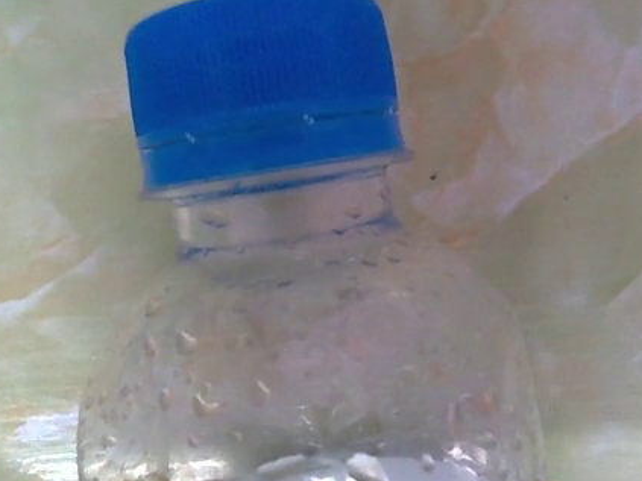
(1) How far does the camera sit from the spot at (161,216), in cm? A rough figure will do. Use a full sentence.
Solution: The estimated depth of the spot at (161,216) from the camera is 10 cm.
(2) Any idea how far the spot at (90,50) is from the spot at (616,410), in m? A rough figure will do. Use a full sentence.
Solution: A string stretched from the spot at (90,50) to the spot at (616,410) would measure 0.11 m.
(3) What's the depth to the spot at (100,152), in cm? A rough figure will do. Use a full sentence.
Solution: Looking through the camera, the spot at (100,152) is about 10 cm away.
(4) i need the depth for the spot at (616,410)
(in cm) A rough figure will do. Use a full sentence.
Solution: The spot at (616,410) appears at a camera distance of 11 cm.
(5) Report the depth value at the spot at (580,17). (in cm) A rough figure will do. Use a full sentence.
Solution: In camera coordinates, the spot at (580,17) has a depth of 10 cm.
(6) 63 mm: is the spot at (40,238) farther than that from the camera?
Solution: Yes.
